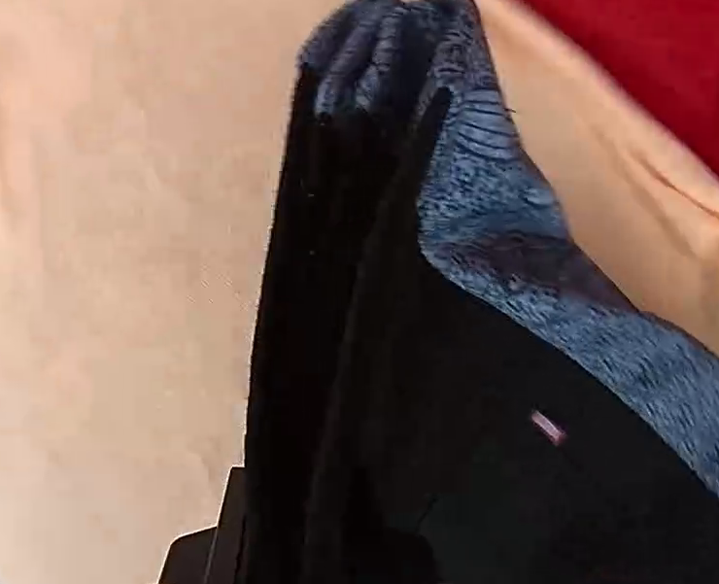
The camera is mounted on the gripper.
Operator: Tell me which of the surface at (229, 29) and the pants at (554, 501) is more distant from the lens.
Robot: the surface at (229, 29)
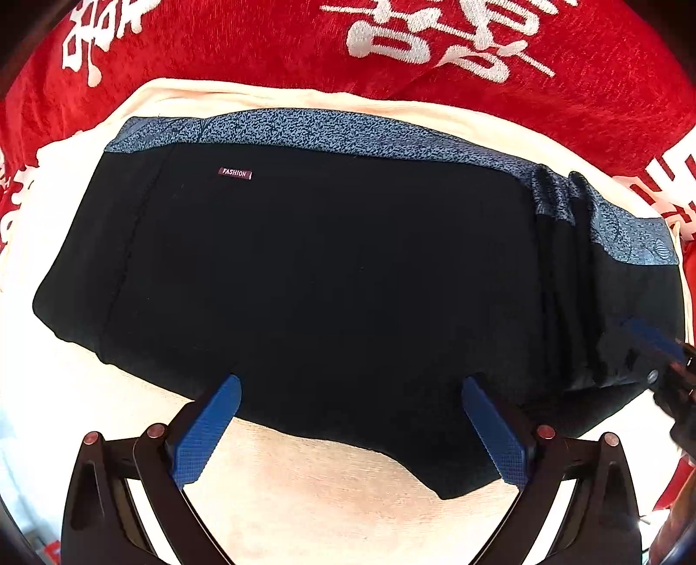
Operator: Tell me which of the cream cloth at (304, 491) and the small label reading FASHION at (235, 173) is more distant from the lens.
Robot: the small label reading FASHION
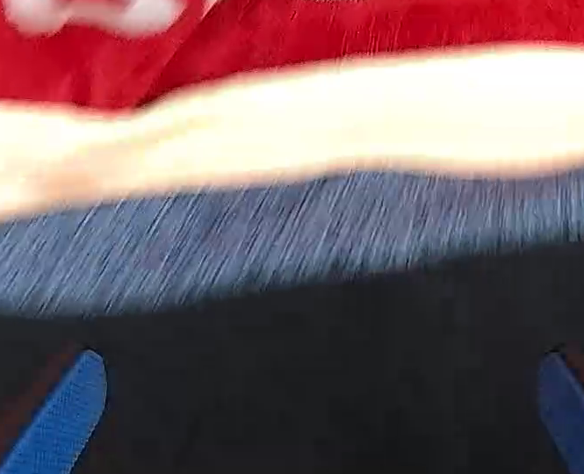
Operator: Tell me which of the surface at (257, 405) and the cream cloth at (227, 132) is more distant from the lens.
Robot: the cream cloth at (227, 132)
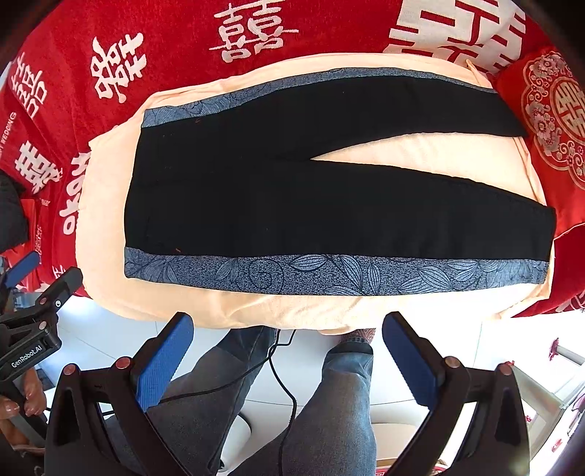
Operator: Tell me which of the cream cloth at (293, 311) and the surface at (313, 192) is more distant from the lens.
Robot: the cream cloth at (293, 311)
